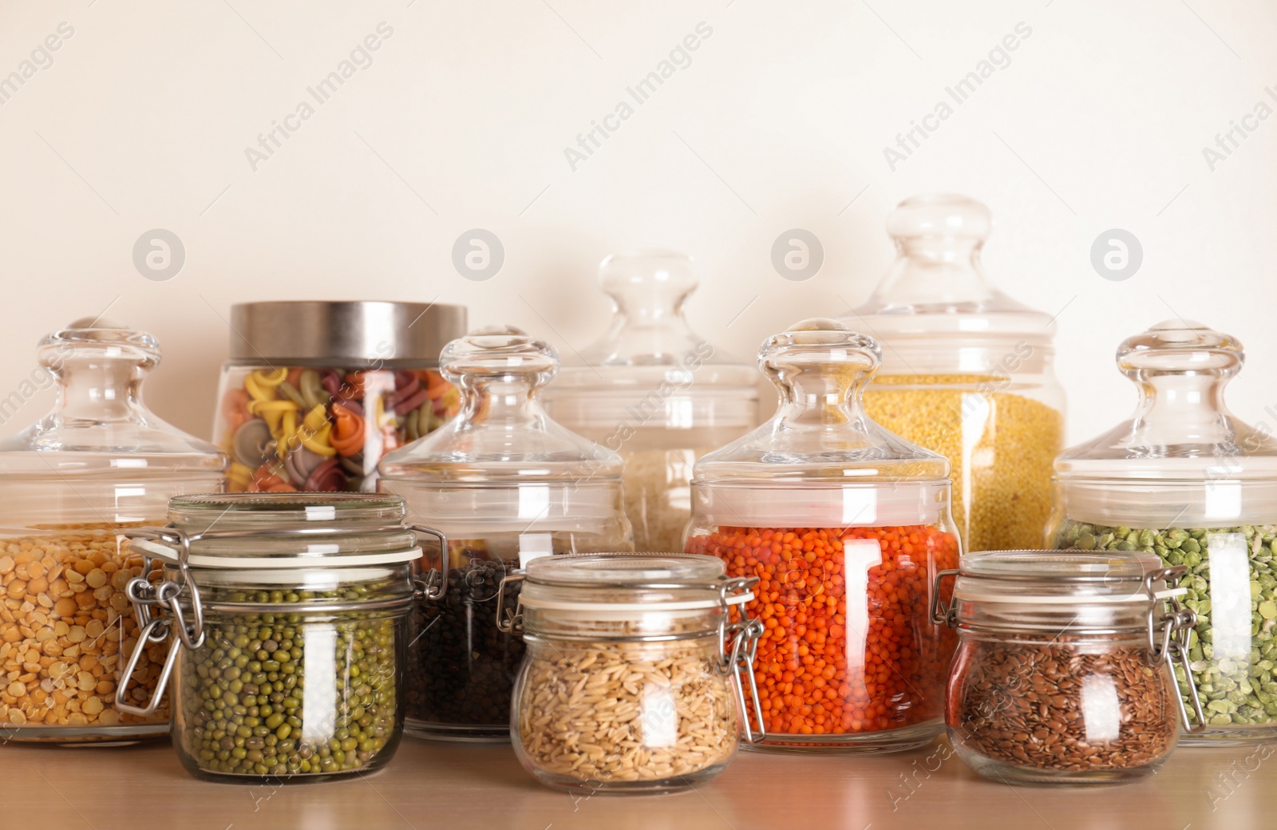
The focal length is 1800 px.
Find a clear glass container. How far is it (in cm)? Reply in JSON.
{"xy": [833, 553], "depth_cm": 76.8}
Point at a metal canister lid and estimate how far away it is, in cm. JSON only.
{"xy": [344, 331], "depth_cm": 89.0}
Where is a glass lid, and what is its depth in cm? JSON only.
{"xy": [502, 420], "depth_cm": 83.3}
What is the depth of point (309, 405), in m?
0.888
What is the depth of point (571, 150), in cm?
100.6
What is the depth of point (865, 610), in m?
0.769
